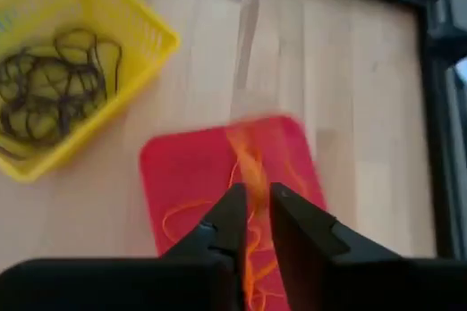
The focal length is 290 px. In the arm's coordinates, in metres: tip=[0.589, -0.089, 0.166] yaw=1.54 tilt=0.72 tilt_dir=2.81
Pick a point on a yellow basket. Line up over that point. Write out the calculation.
Yellow basket: pixel (22, 15)
Spot straight below the gripper: (192, 227)
Offset right in the picture ≈ -0.146 m
Offset up in the picture ≈ 0.152 m
Picture right, in the arm's axes = (cos(yaw), sin(yaw)) = (cos(1.54), sin(1.54)) = (0.031, 1.000)
Picture up, in the arm's axes = (-sin(yaw), cos(yaw)) = (-1.000, 0.031)
Move = offset right × picture right + offset up × picture up = -0.146 × (0.031, 1.000) + 0.152 × (-1.000, 0.031) = (-0.157, -0.141) m
Goal = tip + move = (0.589, -0.089) + (-0.157, -0.141) = (0.432, -0.230) m
Distance to move = √((-0.157)² + (-0.141)²) = 0.211 m
Lined up to begin with (within 0.02 m)? 0.211 ≥ 0.02, so no
